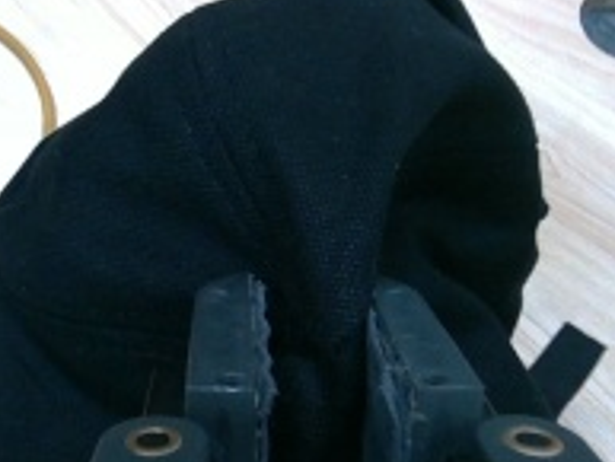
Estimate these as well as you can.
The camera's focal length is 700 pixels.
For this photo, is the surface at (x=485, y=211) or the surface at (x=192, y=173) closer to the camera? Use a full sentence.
Depth-wise, of the surface at (x=485, y=211) and the surface at (x=192, y=173), the nearer is the surface at (x=192, y=173).
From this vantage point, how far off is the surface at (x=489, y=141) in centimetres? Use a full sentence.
The distance between the lens and the surface at (x=489, y=141) is 15.6cm.
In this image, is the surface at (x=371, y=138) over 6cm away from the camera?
Yep
